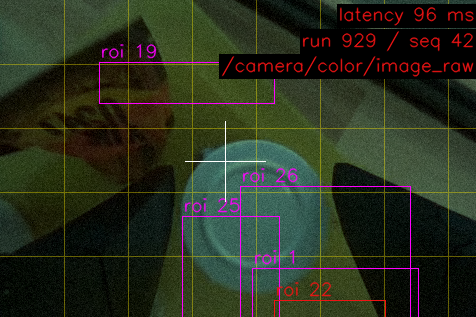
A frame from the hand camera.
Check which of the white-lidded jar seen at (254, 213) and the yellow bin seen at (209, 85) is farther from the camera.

The yellow bin

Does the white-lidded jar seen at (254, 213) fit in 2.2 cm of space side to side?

No

